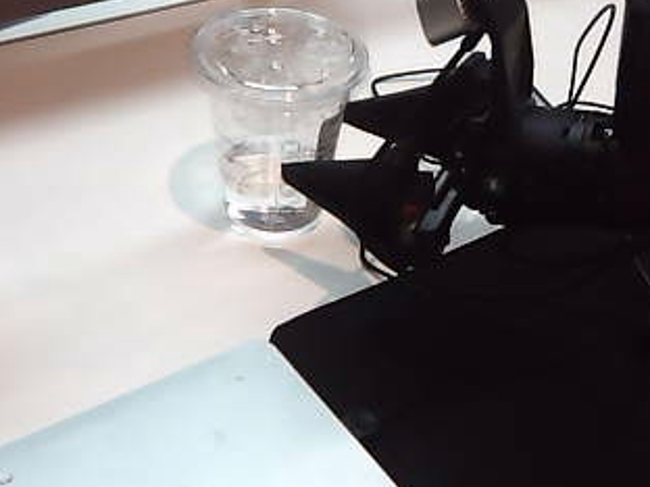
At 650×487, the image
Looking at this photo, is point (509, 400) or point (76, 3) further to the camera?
point (76, 3)

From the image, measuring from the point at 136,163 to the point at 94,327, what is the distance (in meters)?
0.147

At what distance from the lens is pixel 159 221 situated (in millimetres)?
563

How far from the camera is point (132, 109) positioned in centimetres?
65.3

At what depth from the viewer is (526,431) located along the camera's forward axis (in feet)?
1.485

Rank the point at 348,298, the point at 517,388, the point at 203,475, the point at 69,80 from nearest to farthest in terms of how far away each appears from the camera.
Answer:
1. the point at 203,475
2. the point at 517,388
3. the point at 348,298
4. the point at 69,80

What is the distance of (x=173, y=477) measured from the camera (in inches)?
15.70

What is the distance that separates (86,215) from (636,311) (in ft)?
1.053

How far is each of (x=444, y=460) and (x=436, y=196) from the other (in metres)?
0.125

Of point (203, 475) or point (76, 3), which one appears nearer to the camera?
point (203, 475)

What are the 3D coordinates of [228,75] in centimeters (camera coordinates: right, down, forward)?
(-4.9, -8.5, 49.0)

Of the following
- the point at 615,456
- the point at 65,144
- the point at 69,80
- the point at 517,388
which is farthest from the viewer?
the point at 69,80

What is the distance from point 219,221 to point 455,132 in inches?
6.28

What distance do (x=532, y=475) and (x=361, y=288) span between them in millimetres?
149

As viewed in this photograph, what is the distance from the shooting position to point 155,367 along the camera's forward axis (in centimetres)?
47.3

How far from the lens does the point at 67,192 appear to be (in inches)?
22.70

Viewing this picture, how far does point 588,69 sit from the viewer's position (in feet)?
2.364

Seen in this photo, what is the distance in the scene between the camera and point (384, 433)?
1.459 ft

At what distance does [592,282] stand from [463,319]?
87 mm

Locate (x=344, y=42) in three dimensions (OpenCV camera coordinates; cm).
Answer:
(1.1, -10.8, 52.2)

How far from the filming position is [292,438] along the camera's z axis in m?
0.420

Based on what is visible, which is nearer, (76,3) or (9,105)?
(9,105)

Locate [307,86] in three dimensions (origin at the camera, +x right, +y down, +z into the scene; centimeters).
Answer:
(-0.9, -8.0, 49.0)
